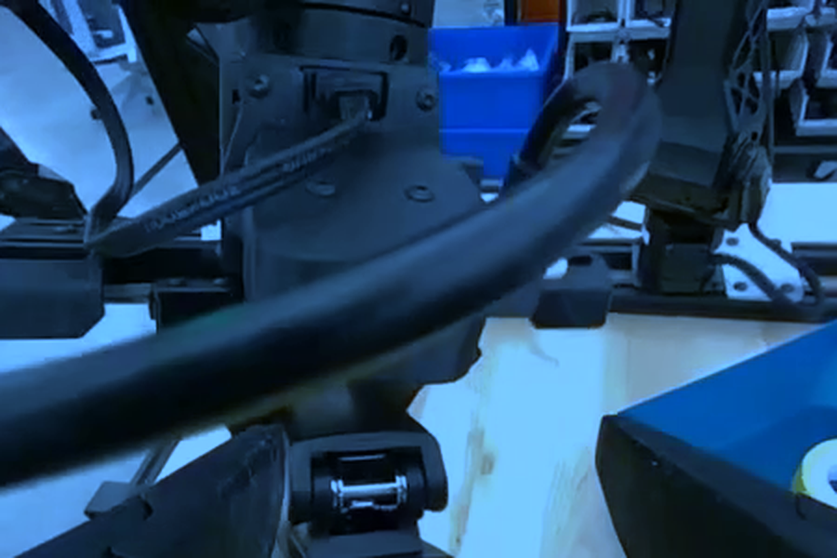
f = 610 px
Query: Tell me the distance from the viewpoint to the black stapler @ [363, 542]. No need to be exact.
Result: In camera coordinates, the black stapler @ [363, 542] has a depth of 116 mm.
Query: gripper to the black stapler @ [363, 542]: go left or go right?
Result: The side of the gripper that the black stapler @ [363, 542] is on is the left.
